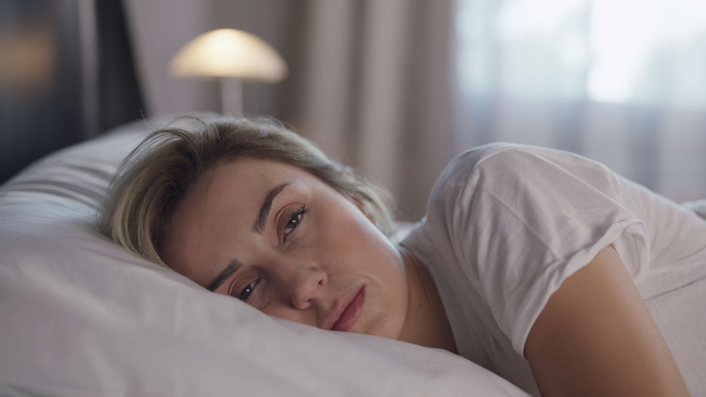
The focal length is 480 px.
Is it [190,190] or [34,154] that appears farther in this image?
[34,154]

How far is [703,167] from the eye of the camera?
2.40 metres

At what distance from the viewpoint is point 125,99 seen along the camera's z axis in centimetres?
229

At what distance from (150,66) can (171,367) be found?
83.8 inches

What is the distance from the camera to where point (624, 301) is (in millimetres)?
596

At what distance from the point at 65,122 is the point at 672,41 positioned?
102 inches

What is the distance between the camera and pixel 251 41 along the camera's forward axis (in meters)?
2.16

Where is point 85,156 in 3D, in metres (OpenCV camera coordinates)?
(-0.62, -0.10, 1.13)

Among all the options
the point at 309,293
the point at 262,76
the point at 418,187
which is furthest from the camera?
the point at 418,187

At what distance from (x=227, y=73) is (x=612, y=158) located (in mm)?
1935

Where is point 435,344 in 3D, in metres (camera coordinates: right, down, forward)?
(0.15, 0.26, 0.85)

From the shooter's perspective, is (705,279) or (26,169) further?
(26,169)

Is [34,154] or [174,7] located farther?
[174,7]

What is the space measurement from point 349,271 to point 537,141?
2047mm

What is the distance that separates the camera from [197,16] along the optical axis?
2707mm

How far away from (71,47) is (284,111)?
1405 mm

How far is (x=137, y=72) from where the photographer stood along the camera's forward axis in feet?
7.69

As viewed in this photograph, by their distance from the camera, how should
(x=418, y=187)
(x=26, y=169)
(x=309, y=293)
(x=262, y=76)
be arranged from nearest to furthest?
(x=309, y=293)
(x=26, y=169)
(x=262, y=76)
(x=418, y=187)

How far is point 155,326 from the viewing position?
0.57 metres

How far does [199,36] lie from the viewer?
2.27 meters

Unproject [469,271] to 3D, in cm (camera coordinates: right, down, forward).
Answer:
(18, 11, 73)

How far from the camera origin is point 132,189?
844 mm

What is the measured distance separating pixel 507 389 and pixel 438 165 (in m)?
2.07
